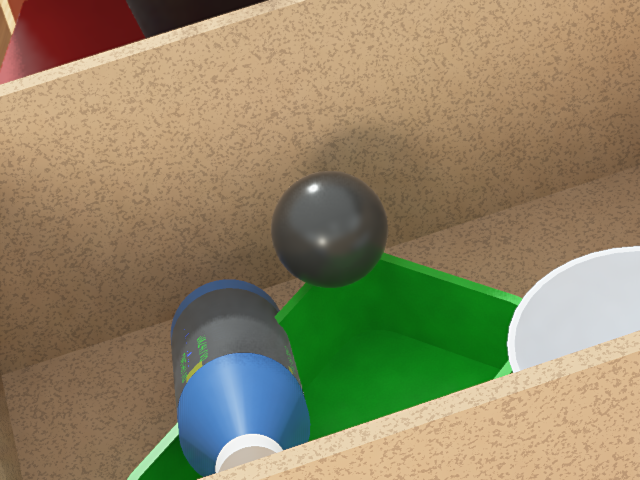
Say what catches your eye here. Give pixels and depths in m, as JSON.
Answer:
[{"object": "bottle", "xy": [234, 378], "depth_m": 0.790}]

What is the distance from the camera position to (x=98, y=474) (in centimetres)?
90.6

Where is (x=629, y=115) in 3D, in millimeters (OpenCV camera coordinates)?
(166, -67, 984)

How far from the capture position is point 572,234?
0.974 meters

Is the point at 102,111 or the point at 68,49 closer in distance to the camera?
the point at 102,111

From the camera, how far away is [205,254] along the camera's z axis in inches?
37.89

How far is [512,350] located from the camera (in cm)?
80.7

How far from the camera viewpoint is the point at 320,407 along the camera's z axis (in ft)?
2.980

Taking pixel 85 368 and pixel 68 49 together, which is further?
pixel 68 49

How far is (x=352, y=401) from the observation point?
0.907 m

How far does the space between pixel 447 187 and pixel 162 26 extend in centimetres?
21.4

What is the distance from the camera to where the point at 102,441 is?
36.33 inches

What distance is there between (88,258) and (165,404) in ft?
0.279

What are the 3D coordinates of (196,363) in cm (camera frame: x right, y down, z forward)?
(-5.5, 5.5, 82.1)

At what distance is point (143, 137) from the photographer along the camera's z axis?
908mm

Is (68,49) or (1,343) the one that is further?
(68,49)

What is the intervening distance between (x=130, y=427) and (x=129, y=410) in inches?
0.48

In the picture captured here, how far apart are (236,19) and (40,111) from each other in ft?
0.342
